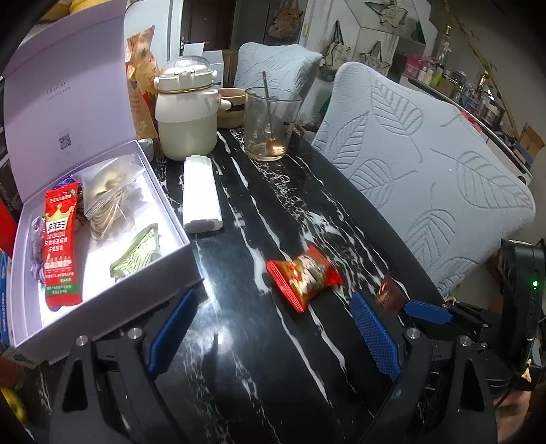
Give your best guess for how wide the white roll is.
roughly 42 mm

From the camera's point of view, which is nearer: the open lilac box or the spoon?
The open lilac box is nearer the lens.

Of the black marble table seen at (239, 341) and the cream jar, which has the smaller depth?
The nearer one is the black marble table.

